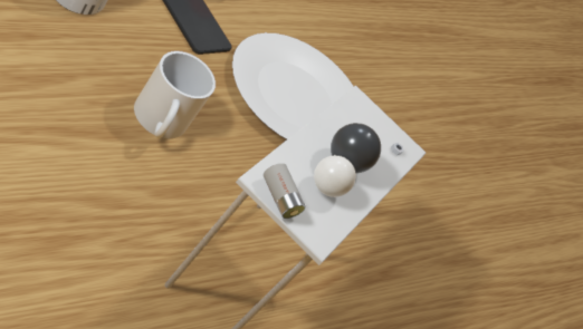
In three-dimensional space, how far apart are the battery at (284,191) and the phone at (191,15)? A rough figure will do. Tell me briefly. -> The distance is about 58 cm.
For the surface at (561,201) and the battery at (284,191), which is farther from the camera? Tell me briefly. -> The surface at (561,201) is deeper.
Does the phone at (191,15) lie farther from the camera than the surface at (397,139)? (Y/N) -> Y
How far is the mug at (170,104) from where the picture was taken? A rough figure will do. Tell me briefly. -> It's roughly 115 cm from the lens.
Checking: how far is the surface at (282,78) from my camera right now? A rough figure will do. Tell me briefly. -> Maybe 140 cm.
